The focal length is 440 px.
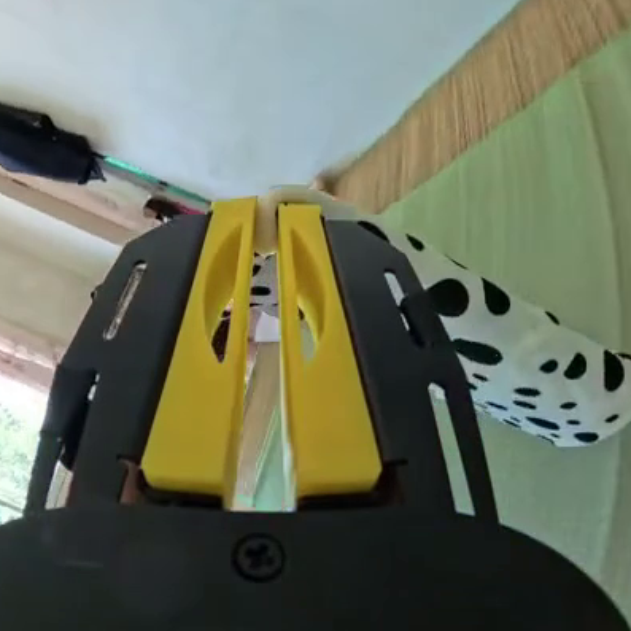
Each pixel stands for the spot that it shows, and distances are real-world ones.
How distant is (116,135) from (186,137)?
327 mm

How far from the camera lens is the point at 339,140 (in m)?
1.376

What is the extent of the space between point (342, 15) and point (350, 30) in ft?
0.169

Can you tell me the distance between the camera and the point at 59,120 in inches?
57.84

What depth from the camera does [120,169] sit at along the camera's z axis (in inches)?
69.34

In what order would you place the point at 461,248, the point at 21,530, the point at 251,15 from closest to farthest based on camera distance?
the point at 21,530, the point at 461,248, the point at 251,15

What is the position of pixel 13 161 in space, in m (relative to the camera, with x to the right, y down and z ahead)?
(-1.279, -0.603, 1.525)

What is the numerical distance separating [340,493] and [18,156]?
2010mm

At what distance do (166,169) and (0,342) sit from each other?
2.480 m

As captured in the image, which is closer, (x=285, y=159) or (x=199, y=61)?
(x=199, y=61)

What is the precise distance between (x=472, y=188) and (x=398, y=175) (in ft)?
1.013

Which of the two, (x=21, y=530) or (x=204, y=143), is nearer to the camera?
(x=21, y=530)

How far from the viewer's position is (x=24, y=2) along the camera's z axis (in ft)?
3.052

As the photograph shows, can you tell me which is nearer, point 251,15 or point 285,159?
point 251,15

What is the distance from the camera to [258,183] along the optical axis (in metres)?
1.680

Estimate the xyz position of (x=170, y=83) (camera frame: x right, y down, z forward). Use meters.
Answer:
(-0.457, -0.726, 1.230)

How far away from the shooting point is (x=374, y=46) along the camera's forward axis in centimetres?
100.8

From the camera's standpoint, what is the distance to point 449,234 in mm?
753

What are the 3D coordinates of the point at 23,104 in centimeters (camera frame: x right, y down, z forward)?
(-117.5, -80.3, 139.4)

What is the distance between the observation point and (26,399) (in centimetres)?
323.8

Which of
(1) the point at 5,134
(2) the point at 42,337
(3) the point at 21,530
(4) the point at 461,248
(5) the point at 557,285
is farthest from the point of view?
(2) the point at 42,337

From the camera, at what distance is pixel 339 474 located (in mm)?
69

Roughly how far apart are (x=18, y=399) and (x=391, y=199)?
11.731ft
